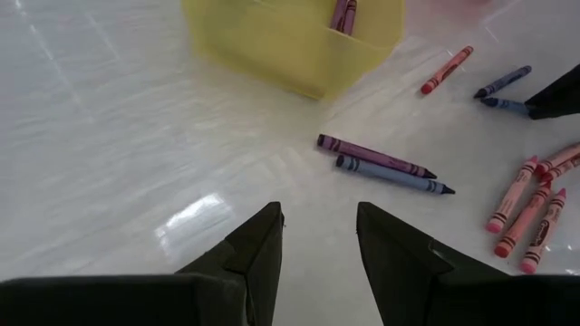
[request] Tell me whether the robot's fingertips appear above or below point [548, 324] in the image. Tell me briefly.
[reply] In the image, the robot's fingertips are above point [548, 324].
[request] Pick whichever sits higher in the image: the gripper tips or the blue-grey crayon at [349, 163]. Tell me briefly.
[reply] In the image, the blue-grey crayon at [349, 163] appears higher than the gripper tips.
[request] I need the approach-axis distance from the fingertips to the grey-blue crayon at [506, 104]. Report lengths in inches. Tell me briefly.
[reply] Roughly 6.8 inches.
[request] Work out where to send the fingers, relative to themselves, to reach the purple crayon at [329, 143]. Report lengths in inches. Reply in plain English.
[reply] 0.6 inches right, 0.1 inches up and 3.7 inches forward in the gripper frame.
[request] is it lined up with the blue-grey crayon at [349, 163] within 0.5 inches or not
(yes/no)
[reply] no
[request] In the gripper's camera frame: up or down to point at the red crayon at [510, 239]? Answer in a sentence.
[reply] That's a move down.
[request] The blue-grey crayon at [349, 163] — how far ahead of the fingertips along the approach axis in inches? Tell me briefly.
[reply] Around 3.4 inches to go.
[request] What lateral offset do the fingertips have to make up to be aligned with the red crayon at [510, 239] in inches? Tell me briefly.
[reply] Around 5.8 inches right.
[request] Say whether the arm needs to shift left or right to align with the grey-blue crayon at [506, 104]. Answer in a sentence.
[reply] I'd say right.
